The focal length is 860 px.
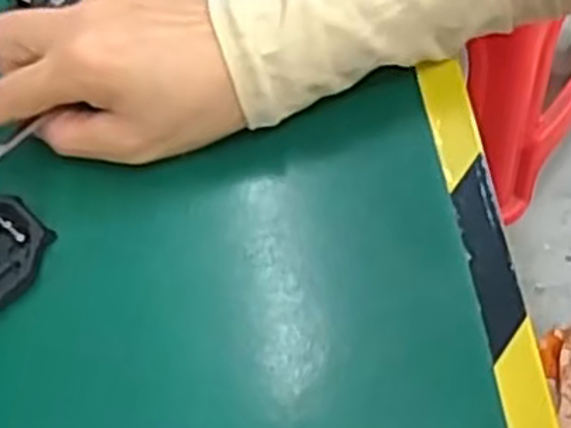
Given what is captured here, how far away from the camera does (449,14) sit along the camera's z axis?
35.7 centimetres

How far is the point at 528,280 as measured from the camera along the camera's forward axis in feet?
3.745

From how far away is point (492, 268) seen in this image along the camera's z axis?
337 millimetres

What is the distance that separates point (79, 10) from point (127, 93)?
38mm

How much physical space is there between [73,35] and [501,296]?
0.193m

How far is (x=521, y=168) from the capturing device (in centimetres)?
112.5

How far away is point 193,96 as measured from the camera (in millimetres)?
344

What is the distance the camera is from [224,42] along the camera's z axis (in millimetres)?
344

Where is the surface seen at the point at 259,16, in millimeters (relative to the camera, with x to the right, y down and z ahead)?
(-10, -78, 348)

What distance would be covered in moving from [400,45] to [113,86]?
116 mm

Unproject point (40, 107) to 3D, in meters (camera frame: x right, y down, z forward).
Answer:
(-0.098, -0.042, 0.347)

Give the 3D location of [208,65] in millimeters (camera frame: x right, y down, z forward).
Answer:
(-30, -58, 344)

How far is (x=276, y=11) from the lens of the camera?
34.8 centimetres

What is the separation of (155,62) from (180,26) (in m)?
0.020

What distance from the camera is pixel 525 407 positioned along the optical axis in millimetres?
309

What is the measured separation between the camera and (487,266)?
33.8 centimetres
